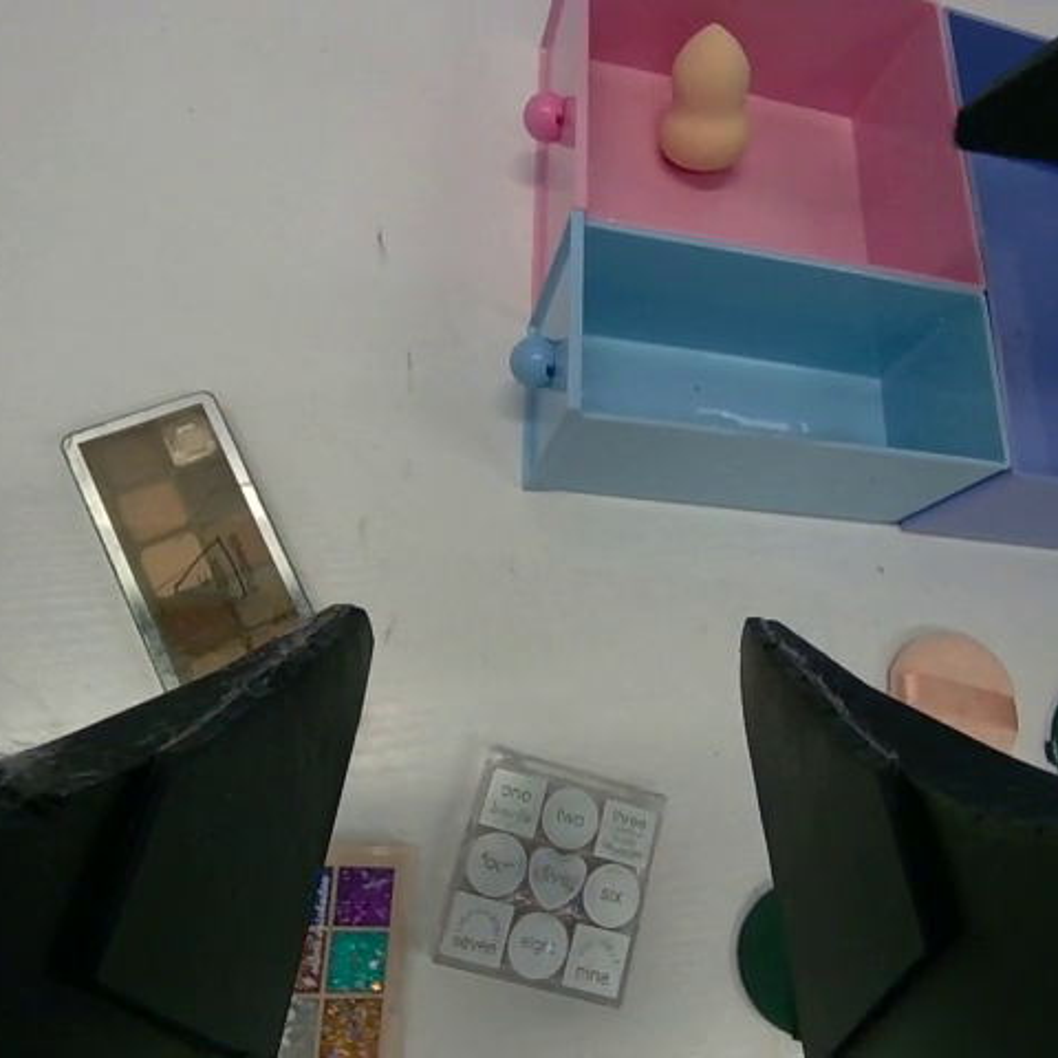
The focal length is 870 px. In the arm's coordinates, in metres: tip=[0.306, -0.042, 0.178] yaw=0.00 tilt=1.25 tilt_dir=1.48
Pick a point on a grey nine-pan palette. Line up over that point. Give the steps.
Grey nine-pan palette: at (552, 876)
Going straight down, the gripper lands at: (436, 746)
Error right in the image ≈ 0.040 m
Error up in the image ≈ -0.041 m
Image right, in the arm's axes = (cos(yaw), sin(yaw)) = (cos(0.00), sin(0.00)) = (1.000, 0.000)
Image up, in the arm's axes = (-sin(yaw), cos(yaw)) = (0.000, 1.000)
Move = error right * image right + error up * image up = 0.040 * (1.000, 0.000) + (-0.041) * (0.000, 1.000) = (0.040, -0.041) m
Target = tip + move = (0.306, -0.042) + (0.040, -0.041) = (0.346, -0.083) m
Length of the move = sqrt(0.040^2 + (-0.041)^2) = 0.057 m
Lined up to begin with (within 0.02 m)? 0.057 >= 0.02, so no
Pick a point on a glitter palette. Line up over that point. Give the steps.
Glitter palette: at (347, 959)
Going straight down, the gripper lands at: (436, 746)
Error right in the image ≈ -0.024 m
Error up in the image ≈ -0.066 m
Image right, in the arm's axes = (cos(yaw), sin(yaw)) = (cos(0.00), sin(0.00)) = (1.000, 0.000)
Image up, in the arm's axes = (-sin(yaw), cos(yaw)) = (0.000, 1.000)
Move = error right * image right + error up * image up = -0.024 * (1.000, 0.000) + (-0.066) * (0.000, 1.000) = (-0.024, -0.066) m
Target = tip + move = (0.306, -0.042) + (-0.024, -0.066) = (0.282, -0.108) m
Length of the move = sqrt((-0.024)^2 + (-0.066)^2) = 0.070 m
Lined up to begin with (within 0.02 m)? 0.070 >= 0.02, so no
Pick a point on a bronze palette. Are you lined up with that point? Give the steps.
Bronze palette: at (184, 536)
Going straight down, the gripper lands at: (436, 746)
Error right in the image ≈ -0.091 m
Error up in the image ≈ 0.065 m
Image right, in the arm's axes = (cos(yaw), sin(yaw)) = (cos(0.00), sin(0.00)) = (1.000, 0.000)
Image up, in the arm's axes = (-sin(yaw), cos(yaw)) = (0.000, 1.000)
Move = error right * image right + error up * image up = -0.091 * (1.000, 0.000) + 0.065 * (0.000, 1.000) = (-0.091, 0.065) m
Target = tip + move = (0.306, -0.042) + (-0.091, 0.065) = (0.215, 0.023) m
Length of the move = sqrt((-0.091)^2 + 0.065^2) = 0.112 m
Lined up (within 0.02 m)? 0.112 >= 0.02, so no
